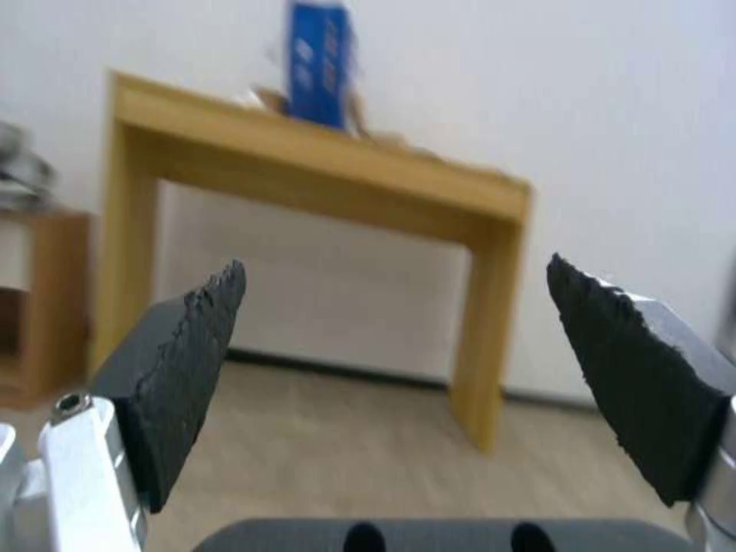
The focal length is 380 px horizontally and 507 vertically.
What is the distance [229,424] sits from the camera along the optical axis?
1.236 metres

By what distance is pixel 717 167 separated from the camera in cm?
189.6

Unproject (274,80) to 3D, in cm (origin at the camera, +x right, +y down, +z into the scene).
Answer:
(-39.7, -62.1, 156.8)

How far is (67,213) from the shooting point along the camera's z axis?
122.2 centimetres

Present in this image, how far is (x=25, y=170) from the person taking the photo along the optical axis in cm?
108.6

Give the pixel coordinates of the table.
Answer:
[322, 172]

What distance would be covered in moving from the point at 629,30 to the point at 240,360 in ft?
7.026

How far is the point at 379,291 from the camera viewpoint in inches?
68.18

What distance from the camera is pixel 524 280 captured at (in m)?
1.792

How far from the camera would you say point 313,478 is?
1.079m

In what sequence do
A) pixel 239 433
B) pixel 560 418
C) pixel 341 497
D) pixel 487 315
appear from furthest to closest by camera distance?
pixel 560 418
pixel 487 315
pixel 239 433
pixel 341 497

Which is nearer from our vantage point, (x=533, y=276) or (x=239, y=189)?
(x=239, y=189)

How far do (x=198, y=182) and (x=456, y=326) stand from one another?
4.020 ft

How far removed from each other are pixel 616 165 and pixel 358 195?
4.238ft

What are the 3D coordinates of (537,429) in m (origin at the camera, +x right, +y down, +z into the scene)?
(0.737, 0.502, 1.625)

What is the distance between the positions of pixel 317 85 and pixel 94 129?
984 mm

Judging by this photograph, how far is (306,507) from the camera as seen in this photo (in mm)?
976

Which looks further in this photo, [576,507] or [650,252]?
[650,252]
